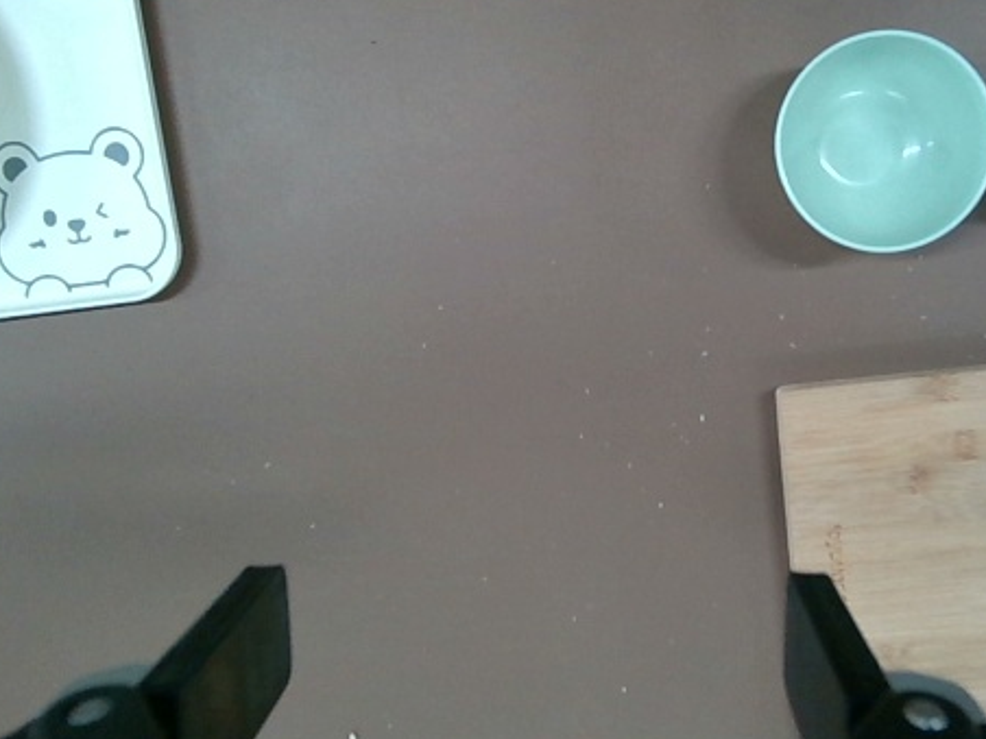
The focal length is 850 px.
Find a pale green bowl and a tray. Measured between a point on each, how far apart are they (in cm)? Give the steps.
Pale green bowl: pixel (888, 123), depth: about 49.5 cm
Tray: pixel (64, 225), depth: about 54.2 cm
Difference across the image: about 52.0 cm
Depth difference = 54.2 - 49.5 = 4.7 cm
Total distance = sqrt(difference across the image^2 + depth difference^2) = sqrt(52.0^2 + 4.7^2) = 52.2 cm
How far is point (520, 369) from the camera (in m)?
0.539
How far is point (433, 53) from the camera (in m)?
0.523
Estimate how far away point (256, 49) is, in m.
0.529
